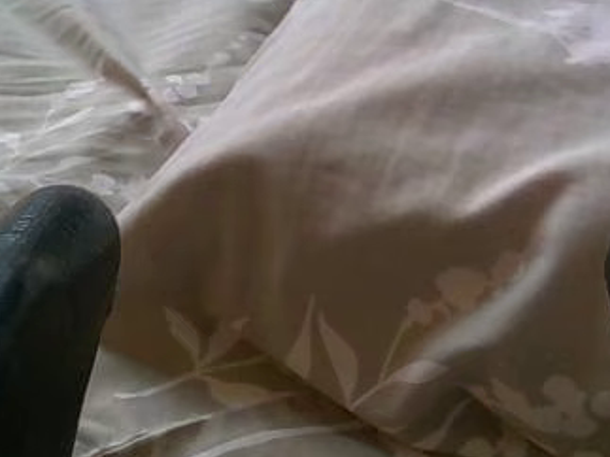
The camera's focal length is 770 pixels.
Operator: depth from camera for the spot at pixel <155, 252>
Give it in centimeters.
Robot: Approx. 30.3 cm
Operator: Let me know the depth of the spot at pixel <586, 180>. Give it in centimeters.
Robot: Approx. 25.0 cm
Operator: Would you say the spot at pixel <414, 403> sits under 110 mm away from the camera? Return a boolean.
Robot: False
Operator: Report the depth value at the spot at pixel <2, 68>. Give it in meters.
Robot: Approx. 0.449 m
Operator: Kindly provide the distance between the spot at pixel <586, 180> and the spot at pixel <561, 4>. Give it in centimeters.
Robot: Approx. 9.8 cm
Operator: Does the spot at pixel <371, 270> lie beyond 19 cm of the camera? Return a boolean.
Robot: True
